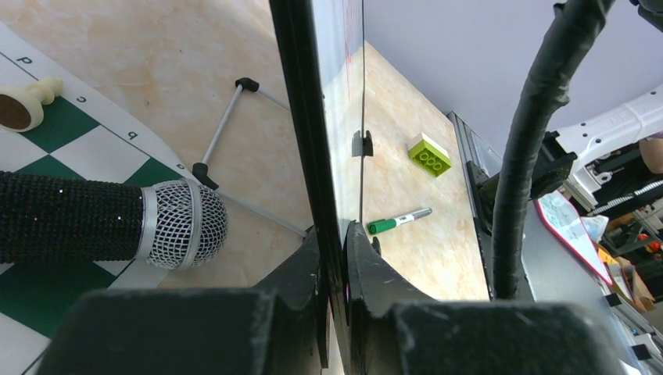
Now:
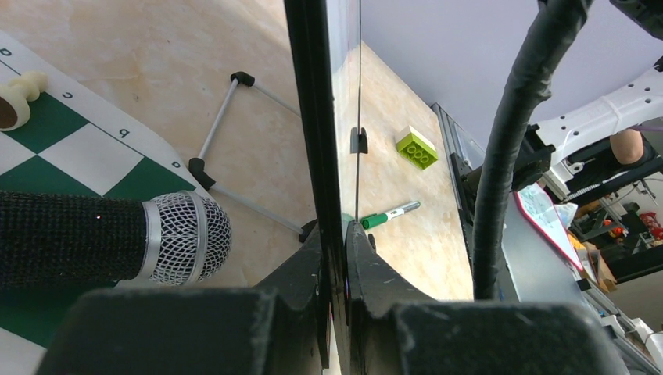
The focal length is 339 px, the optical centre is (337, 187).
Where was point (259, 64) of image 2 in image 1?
[269, 72]
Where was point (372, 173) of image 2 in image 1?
[382, 179]
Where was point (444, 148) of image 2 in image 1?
[459, 155]
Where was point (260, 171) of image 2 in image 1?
[266, 174]
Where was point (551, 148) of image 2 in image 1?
[573, 156]
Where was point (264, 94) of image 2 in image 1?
[272, 100]
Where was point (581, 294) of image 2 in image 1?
[610, 309]
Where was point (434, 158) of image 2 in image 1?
[447, 166]
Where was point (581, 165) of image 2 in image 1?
[609, 174]
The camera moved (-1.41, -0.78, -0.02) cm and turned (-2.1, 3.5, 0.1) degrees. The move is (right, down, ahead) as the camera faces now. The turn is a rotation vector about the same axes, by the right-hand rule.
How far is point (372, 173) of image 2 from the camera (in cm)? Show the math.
Match in image 1: (382, 179)
Lens distortion: small
Without the rotation = (382, 179) rotated by (2.1, -3.5, -0.1) degrees = (361, 167)
Shift in x = 361 − 372 = -11 px
Pixels from centre = 361 − 337 = 24 px
Depth = (focal length × move right − pixels from centre × move ahead) ÷ shift = (339 × (-1.41) − 24 × (-0.02)) ÷ (-11) = (-477.99 − (-0.48)) ÷ (-11) = -477.51 ÷ (-11) = 43.4 cm
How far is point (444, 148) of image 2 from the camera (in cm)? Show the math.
Match in image 1: (459, 155)
Lens distortion: small
Without the rotation = (459, 155) rotated by (2.1, -3.5, -0.1) degrees = (436, 143)
Shift in x = 436 − 444 = -8 px, too small to triangulate
Depth by eye ≈ 72.3 cm
